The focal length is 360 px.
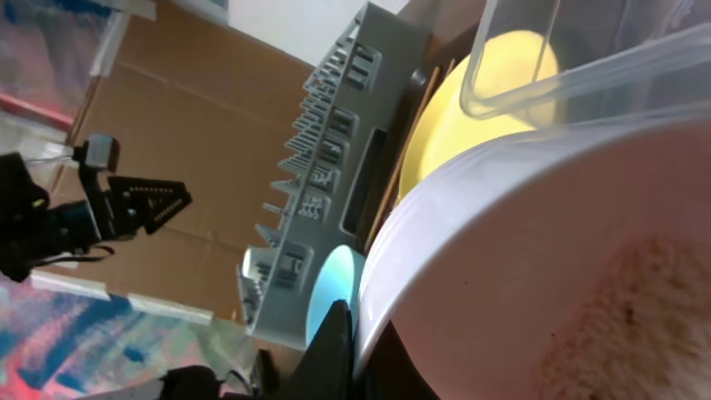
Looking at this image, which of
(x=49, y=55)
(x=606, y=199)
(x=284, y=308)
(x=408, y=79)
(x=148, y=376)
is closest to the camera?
(x=606, y=199)

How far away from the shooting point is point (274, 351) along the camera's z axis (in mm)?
696

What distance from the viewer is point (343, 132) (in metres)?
0.485

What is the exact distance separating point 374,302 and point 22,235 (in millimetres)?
476

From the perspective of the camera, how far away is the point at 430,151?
1.250 ft

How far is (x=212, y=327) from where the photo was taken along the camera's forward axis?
105.3 centimetres

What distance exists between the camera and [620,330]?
117mm

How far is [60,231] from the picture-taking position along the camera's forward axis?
39.7 cm

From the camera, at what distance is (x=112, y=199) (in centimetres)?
39.0

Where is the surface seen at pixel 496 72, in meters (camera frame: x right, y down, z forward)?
(0.065, -0.057, 0.163)

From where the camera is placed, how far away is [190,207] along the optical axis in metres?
1.022

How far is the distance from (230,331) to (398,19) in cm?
96.1

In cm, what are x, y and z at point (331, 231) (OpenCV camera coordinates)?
(-2.7, 4.4, 47.8)

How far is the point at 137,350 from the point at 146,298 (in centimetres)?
14.8

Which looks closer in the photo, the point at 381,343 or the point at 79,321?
the point at 381,343

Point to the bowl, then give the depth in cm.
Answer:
(638, 322), 11.4 cm

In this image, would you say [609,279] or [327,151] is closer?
[609,279]

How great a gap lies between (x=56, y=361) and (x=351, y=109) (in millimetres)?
1048
